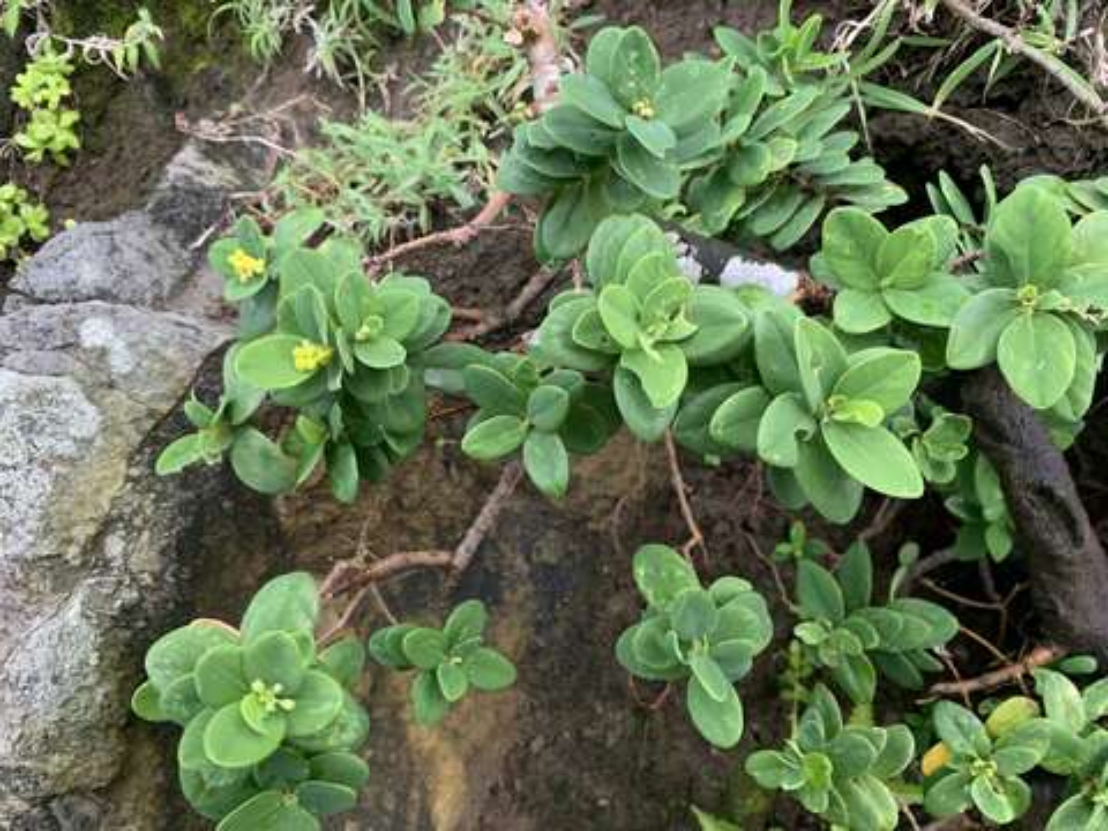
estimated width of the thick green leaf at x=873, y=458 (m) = 0.020
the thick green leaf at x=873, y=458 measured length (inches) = 1.7
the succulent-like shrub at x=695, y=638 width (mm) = 59
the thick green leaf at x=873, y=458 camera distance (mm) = 589
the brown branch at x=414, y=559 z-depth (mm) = 727
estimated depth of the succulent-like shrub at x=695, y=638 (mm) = 643
